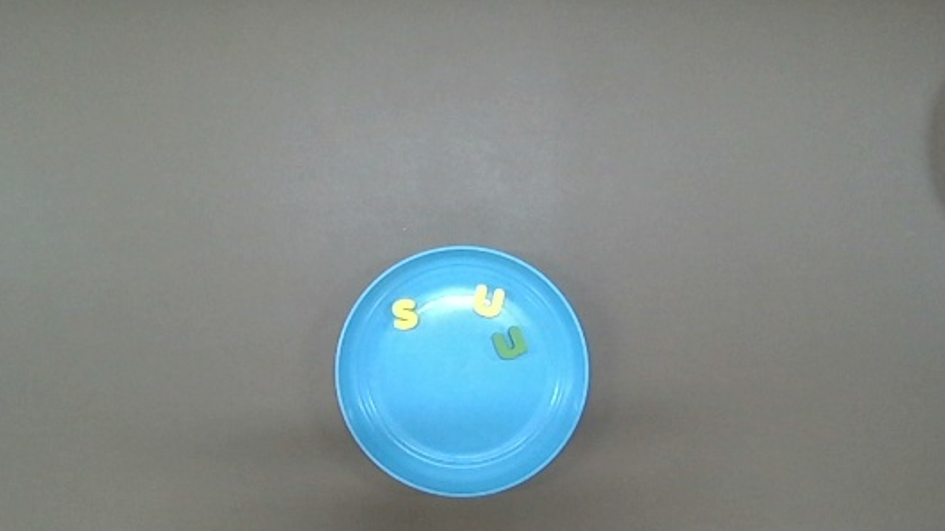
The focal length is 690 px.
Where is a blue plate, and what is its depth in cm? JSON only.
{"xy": [460, 398], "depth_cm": 55.9}
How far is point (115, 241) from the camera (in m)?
0.555
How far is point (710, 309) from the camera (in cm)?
56.3
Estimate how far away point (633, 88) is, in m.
0.552
